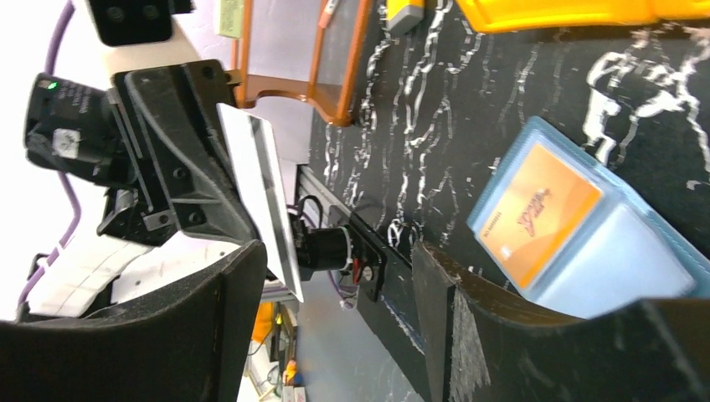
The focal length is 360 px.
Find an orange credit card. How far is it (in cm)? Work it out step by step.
Pixel: (548, 200)
Endpoints: (503, 194), (564, 243)
Apparent span = √((564 - 503)² + (243 - 194)²) = 78 px
Actual span ≈ 5.3 cm
Distance from the camera = focal length × actual span / apparent span = 360 × 5.3 / 78 = 24.5 cm
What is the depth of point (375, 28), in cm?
46.8
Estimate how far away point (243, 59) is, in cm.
47.5
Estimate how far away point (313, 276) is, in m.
0.73
